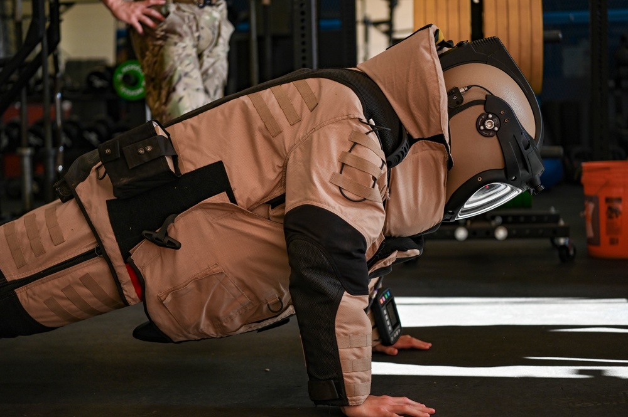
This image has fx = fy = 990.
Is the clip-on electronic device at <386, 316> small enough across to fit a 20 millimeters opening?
nope
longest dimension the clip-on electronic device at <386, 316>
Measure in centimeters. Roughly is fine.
Around 14 centimeters long.
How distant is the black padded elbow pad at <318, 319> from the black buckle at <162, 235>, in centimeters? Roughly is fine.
Roughly 36 centimeters.
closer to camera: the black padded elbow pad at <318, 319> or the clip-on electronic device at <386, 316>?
The black padded elbow pad is closer to the camera.
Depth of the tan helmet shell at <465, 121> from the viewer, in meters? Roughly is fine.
Roughly 2.00 meters.
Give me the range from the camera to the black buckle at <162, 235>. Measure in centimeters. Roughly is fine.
Approximately 196 centimeters.
